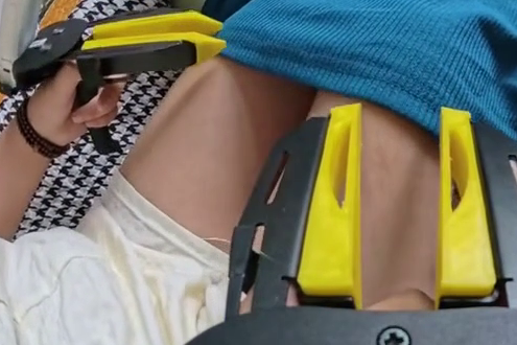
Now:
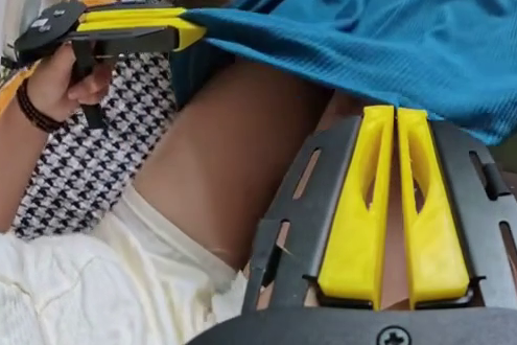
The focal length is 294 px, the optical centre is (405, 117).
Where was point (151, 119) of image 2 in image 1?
[149, 99]
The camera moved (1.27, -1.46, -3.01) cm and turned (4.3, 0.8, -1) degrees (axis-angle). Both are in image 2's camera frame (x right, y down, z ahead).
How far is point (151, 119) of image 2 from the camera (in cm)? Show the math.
Same point in image 1: (149, 99)
Lens distortion: too large to triangulate
Depth by eye ≈ 46.1 cm
